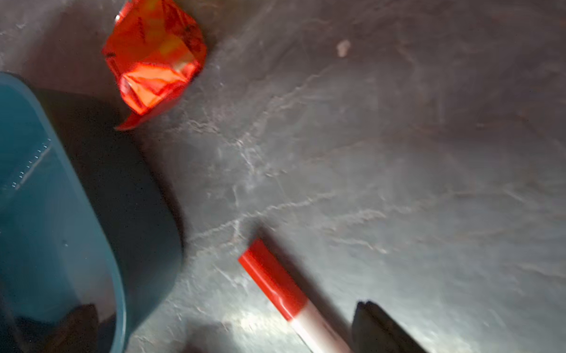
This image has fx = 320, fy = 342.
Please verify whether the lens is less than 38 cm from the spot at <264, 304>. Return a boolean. True
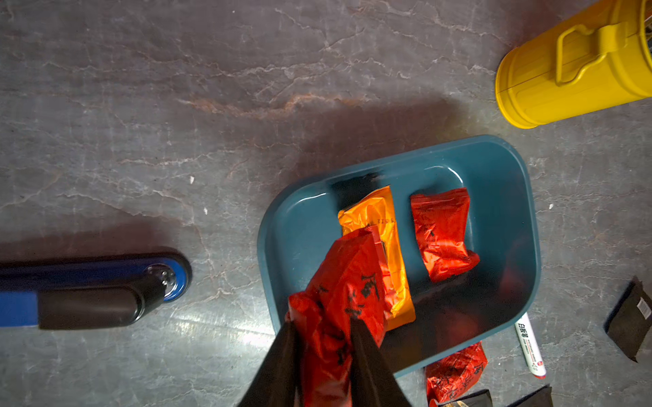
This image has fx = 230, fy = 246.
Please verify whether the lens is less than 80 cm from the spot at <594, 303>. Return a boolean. True
